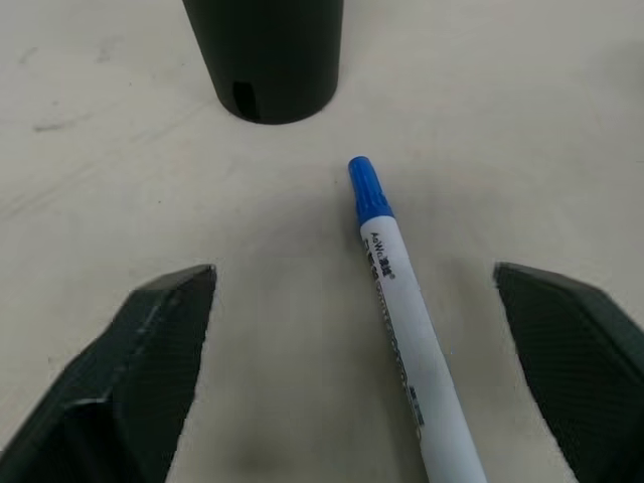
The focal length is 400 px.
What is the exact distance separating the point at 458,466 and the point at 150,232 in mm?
122

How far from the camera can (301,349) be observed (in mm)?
121

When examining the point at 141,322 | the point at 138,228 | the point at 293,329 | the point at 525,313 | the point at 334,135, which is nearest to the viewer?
the point at 141,322

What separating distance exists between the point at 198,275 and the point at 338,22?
0.119 metres

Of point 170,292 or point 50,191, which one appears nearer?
point 170,292

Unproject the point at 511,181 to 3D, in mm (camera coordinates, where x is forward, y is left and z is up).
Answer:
(155, -74, 23)

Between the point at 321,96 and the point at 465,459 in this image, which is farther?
the point at 321,96

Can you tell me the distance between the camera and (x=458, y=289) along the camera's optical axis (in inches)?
5.16

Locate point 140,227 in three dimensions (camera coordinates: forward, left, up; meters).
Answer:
(0.146, 0.067, 0.005)

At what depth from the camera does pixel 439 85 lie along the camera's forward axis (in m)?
0.188

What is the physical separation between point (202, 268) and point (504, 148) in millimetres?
133

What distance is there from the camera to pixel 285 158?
0.165 metres

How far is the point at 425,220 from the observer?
0.479 feet

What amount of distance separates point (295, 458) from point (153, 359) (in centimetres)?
5.9

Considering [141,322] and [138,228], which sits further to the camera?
[138,228]

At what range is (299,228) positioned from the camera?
0.145 metres

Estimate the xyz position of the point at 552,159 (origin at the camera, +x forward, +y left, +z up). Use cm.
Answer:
(16.1, -9.4, 3.3)

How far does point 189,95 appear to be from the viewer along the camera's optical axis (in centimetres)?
18.8

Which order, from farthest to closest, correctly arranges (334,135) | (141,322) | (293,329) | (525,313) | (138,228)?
1. (334,135)
2. (138,228)
3. (293,329)
4. (525,313)
5. (141,322)

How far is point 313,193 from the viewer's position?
15.4cm

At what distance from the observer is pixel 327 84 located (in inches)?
6.76

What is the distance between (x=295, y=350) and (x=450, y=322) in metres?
0.049

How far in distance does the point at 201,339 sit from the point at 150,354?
24 mm
